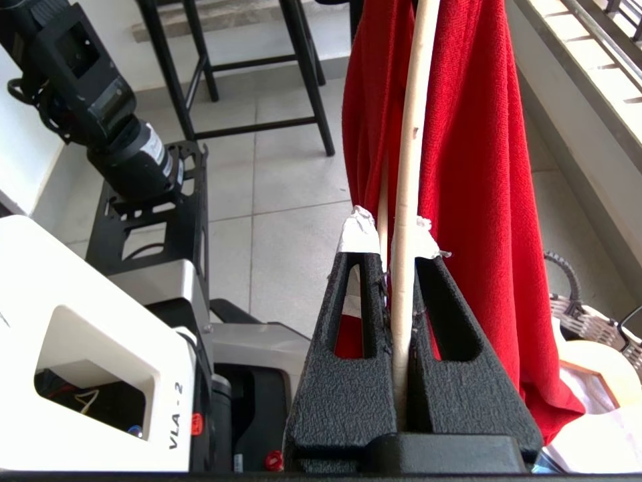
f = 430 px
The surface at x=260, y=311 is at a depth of 104.4 centimeters.
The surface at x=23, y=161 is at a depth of 128.8 centimeters.
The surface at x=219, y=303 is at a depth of 80.4 centimeters.
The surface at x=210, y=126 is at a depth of 150.8 centimeters.
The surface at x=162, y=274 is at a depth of 51.6 centimeters.
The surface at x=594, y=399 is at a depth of 50.3 centimeters.
